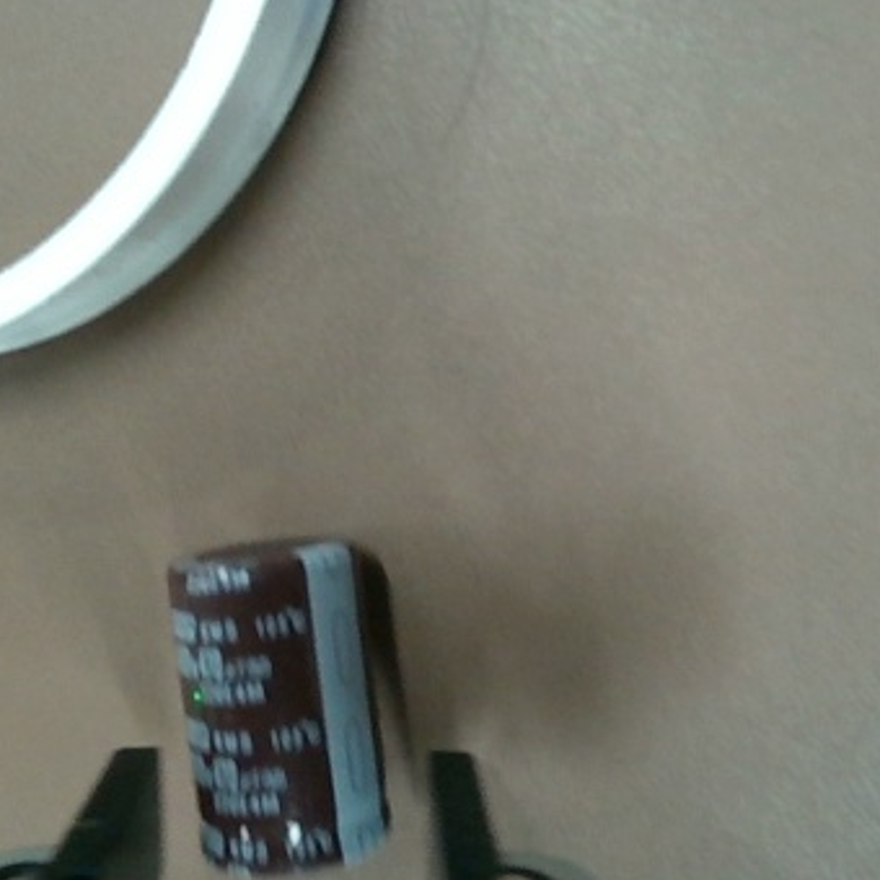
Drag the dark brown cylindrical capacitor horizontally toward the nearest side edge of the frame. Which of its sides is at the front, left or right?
left
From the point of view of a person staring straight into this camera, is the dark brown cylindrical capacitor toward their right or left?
right
